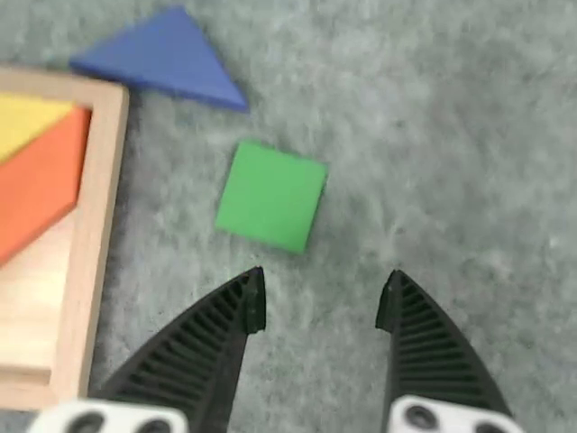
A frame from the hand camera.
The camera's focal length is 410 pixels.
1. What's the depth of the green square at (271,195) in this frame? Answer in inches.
6.3 in
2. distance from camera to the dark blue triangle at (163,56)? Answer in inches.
6.3 in
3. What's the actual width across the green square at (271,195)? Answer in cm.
3.7 cm
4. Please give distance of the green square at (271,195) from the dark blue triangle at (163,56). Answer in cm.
6.8 cm
